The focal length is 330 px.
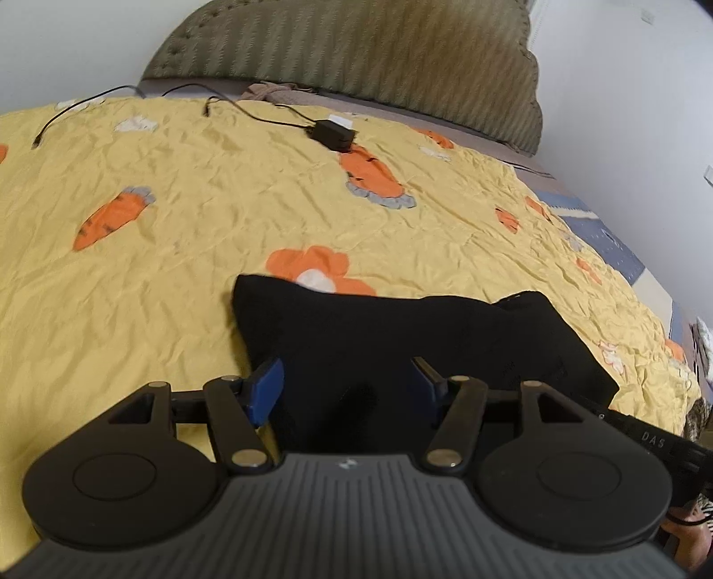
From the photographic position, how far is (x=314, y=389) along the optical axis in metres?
0.152

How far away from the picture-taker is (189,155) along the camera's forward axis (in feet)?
1.121

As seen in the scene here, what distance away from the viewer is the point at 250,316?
19.9 centimetres

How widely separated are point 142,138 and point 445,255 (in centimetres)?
41.5

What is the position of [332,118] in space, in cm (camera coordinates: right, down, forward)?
(-3.1, -29.0, 53.9)

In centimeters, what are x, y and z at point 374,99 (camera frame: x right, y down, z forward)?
(8.9, -66.7, 108.0)

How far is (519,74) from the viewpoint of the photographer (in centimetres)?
126.9

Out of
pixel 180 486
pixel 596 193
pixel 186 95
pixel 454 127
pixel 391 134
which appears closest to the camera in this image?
pixel 180 486

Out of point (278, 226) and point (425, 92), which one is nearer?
point (278, 226)

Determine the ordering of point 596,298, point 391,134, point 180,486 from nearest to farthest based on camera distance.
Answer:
1. point 180,486
2. point 596,298
3. point 391,134

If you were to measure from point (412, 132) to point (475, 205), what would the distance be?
33.1cm

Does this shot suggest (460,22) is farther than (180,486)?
Yes

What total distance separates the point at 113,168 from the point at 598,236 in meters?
1.428

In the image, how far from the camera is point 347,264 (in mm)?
292

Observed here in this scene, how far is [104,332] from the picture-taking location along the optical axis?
163 millimetres

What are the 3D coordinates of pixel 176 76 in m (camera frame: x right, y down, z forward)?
(-0.491, -0.579, 0.705)

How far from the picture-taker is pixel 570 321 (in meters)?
0.364

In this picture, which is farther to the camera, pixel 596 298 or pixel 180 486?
pixel 596 298

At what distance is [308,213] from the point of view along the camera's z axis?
0.331m

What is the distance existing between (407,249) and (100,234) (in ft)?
0.980

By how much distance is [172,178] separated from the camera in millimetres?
300

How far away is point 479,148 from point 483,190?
728 mm

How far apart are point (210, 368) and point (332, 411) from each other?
0.271ft
